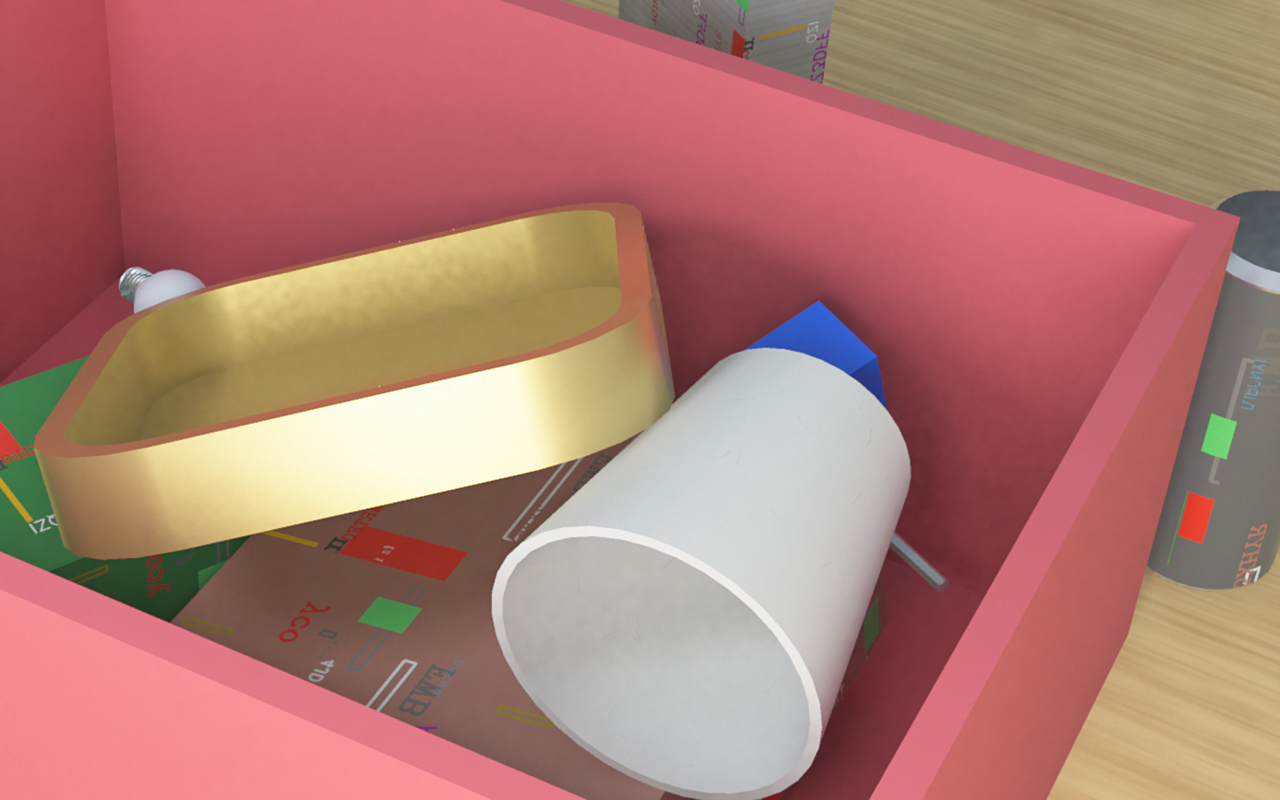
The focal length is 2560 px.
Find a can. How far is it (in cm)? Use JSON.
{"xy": [1231, 423], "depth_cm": 81.5}
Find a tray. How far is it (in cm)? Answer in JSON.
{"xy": [351, 350], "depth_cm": 78.8}
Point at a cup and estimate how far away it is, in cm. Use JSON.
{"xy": [671, 639], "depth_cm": 68.2}
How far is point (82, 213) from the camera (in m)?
0.914
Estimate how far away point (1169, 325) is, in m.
0.697
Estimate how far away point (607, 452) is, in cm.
77.8
